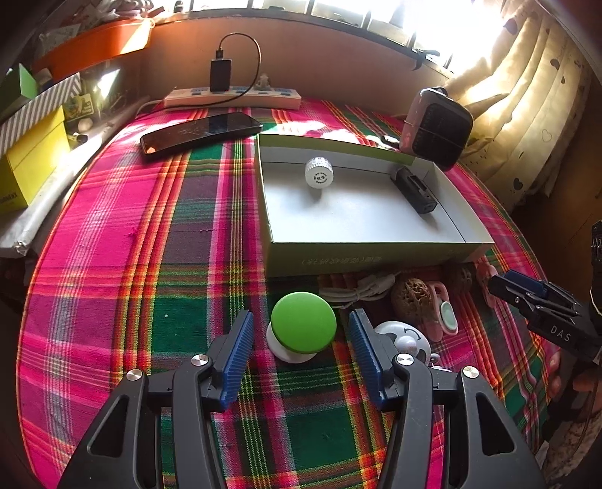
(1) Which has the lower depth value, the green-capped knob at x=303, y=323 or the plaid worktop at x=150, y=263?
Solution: The green-capped knob sits closer.
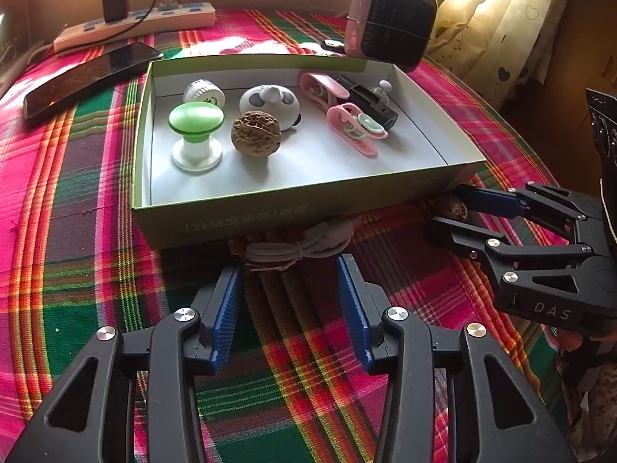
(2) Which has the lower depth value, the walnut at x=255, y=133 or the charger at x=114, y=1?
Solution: The walnut sits closer.
